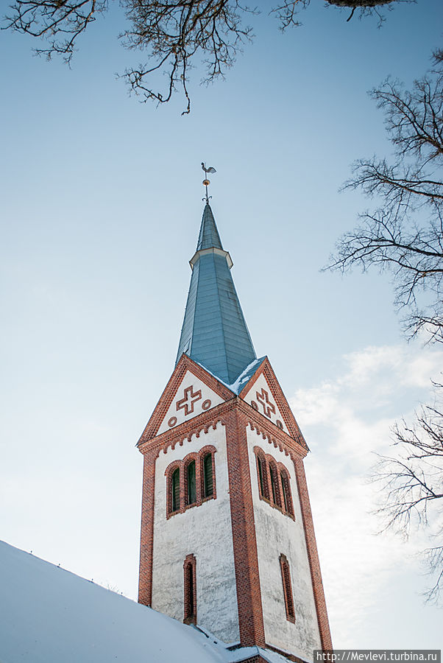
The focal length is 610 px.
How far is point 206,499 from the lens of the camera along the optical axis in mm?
20641

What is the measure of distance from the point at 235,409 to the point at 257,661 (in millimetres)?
8551

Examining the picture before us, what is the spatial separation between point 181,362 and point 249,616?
11.3 meters

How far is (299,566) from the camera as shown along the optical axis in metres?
20.5

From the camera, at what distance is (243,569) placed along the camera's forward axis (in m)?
18.1

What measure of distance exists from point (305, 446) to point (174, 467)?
19.3 ft

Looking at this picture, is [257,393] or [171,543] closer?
[171,543]

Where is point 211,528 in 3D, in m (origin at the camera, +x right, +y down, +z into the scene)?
(-0.32, 6.37, 19.73)

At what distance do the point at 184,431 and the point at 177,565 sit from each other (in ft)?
16.9

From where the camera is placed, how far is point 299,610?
1909cm

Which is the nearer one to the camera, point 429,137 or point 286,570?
point 429,137

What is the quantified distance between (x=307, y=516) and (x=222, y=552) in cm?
485

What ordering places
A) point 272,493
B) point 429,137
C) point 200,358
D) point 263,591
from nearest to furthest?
point 429,137, point 263,591, point 272,493, point 200,358

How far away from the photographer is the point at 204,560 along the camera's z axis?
1914 centimetres

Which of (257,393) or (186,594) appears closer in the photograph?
(186,594)

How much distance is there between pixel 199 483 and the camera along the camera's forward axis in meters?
21.3

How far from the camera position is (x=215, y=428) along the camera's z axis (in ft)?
73.3

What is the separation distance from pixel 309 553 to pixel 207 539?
4.11m

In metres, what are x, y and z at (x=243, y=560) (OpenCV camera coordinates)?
(0.65, 6.85, 18.30)

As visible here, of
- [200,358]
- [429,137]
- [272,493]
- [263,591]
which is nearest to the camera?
[429,137]

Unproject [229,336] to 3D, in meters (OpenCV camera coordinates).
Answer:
(0.34, 0.21, 26.59)

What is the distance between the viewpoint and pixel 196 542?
19.8m

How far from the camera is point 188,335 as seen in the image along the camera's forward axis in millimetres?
27594
